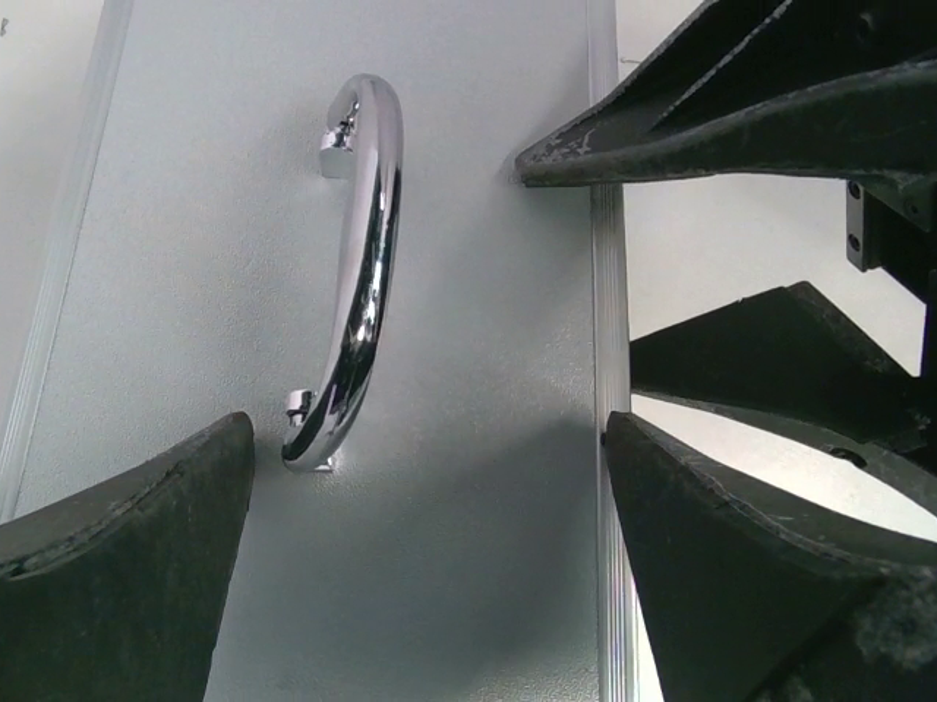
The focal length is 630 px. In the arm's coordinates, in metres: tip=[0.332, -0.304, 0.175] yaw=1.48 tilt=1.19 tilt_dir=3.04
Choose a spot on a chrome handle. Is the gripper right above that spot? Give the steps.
Chrome handle: at (360, 278)
Where the gripper would land: (430, 434)
Error right in the image ≈ -0.014 m
Error up in the image ≈ 0.025 m
Image right, in the arm's axes = (cos(yaw), sin(yaw)) = (cos(1.48), sin(1.48)) = (0.091, 0.996)
Image up, in the arm's axes = (-sin(yaw), cos(yaw)) = (-0.996, 0.091)
Move = error right × image right + error up × image up = -0.014 × (0.091, 0.996) + 0.025 × (-0.996, 0.091) = (-0.026, -0.012) m
Target = tip + move = (0.332, -0.304) + (-0.026, -0.012) = (0.306, -0.316) m
Distance to move = √((-0.026)² + (-0.012)²) = 0.029 m
Lined up (within 0.02 m)? 0.029 ≥ 0.02, so no
